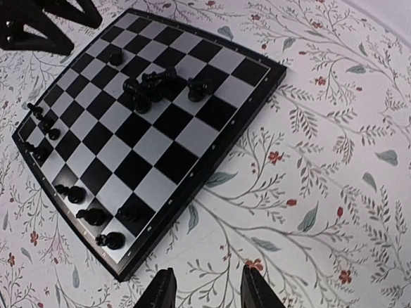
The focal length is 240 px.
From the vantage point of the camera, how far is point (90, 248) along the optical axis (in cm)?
20.9

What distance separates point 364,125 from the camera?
0.225 metres

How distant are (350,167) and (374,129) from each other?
0.059 m

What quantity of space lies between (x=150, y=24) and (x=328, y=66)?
0.824 feet

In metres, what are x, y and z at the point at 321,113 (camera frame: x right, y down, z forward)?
(0.126, -0.044, 0.238)

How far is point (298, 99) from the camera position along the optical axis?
0.249 m

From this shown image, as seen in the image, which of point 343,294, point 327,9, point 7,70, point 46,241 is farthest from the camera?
point 7,70

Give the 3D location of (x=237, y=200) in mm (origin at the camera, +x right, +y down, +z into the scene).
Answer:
(30, 44, 221)

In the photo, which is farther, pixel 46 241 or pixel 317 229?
pixel 46 241

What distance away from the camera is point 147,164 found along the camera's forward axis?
0.755ft

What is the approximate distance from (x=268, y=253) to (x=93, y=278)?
0.181m

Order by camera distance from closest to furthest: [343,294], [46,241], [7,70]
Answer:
[343,294], [46,241], [7,70]

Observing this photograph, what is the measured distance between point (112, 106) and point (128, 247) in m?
0.159

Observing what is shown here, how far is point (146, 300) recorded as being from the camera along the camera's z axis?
67mm

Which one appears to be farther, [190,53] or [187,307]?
[190,53]

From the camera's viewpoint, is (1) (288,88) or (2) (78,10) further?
(1) (288,88)

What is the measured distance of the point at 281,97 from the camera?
0.252m

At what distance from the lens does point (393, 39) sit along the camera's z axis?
0.261 m

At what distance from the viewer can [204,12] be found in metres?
0.323

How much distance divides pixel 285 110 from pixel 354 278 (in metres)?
0.187

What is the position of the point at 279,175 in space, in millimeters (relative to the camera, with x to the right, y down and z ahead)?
(71, 21, 223)

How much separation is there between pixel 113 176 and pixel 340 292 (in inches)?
9.88

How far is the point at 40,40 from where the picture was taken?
0.528 ft
